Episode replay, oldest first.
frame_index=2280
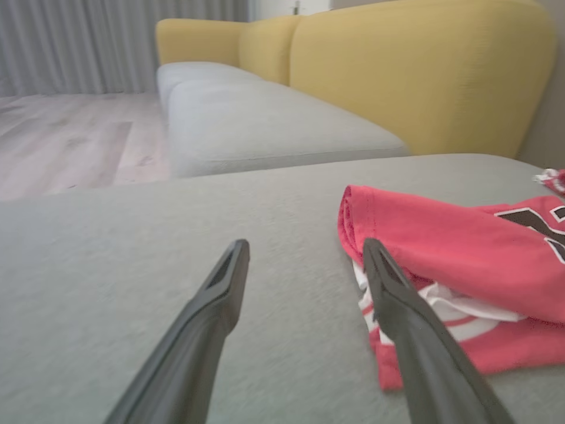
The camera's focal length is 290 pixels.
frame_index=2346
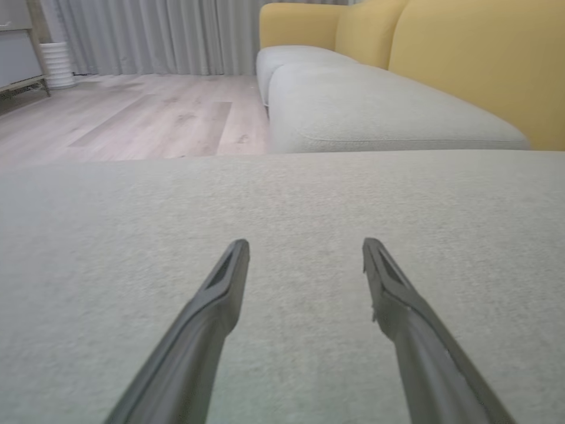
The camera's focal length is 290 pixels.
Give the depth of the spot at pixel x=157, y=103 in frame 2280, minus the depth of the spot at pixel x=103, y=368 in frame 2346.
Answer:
253.4 cm
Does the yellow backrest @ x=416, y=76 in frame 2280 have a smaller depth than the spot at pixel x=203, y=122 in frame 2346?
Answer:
yes
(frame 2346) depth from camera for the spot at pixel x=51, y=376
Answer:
13.6 cm
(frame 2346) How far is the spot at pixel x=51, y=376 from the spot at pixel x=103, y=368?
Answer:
2.4 cm
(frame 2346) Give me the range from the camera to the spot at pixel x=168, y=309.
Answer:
16.4 cm
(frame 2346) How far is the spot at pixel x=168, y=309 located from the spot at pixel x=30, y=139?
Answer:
189.4 cm
